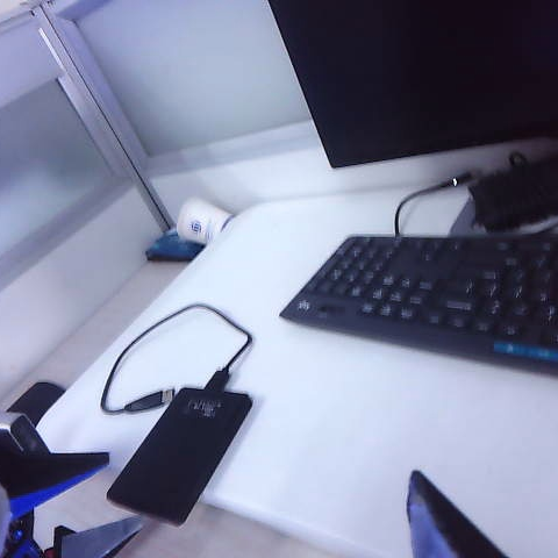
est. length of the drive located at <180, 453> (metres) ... 0.118
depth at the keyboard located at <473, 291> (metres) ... 0.426
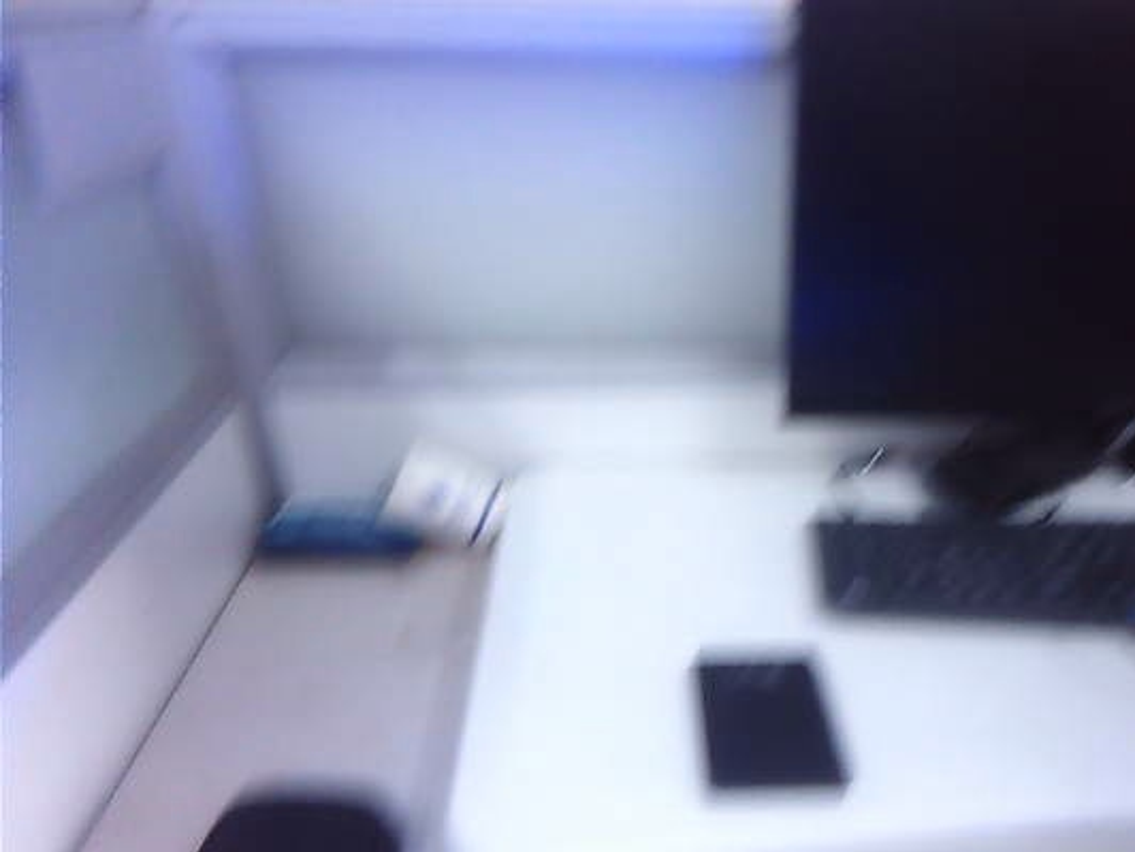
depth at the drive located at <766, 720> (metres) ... 0.576
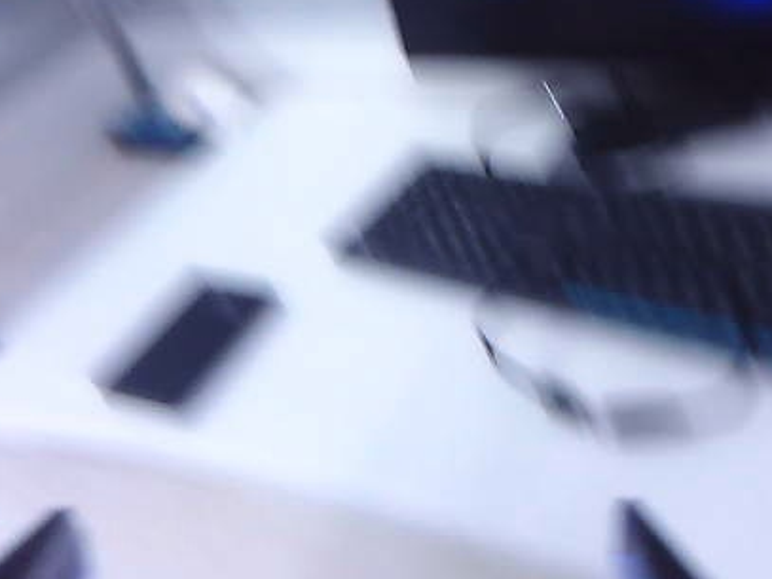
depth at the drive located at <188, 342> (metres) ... 0.632
